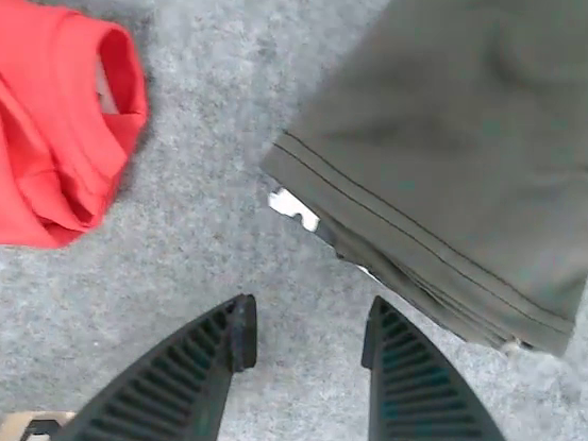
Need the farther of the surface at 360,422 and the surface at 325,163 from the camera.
the surface at 360,422
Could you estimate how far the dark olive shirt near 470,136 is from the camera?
approximately 0.208 meters
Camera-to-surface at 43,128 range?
approximately 0.211 meters
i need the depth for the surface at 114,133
approximately 0.215 meters
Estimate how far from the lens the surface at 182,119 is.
approximately 0.230 meters
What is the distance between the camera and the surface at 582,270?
approximately 0.222 meters
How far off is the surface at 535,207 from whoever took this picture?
approximately 0.212 meters
